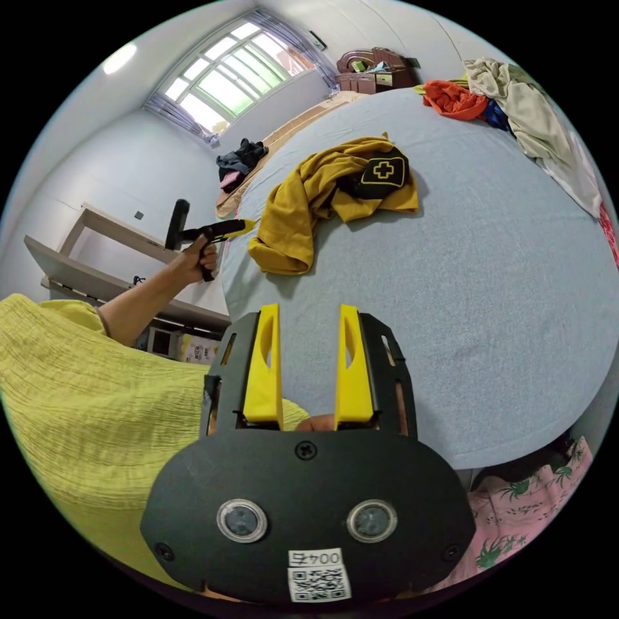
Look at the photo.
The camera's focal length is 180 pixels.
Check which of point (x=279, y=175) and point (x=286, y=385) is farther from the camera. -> point (x=279, y=175)
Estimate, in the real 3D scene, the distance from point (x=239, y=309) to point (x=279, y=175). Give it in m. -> 0.486
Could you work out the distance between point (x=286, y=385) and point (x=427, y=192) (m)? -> 0.411
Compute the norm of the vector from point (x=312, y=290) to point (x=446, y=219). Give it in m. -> 0.250
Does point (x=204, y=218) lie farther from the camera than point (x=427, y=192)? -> Yes
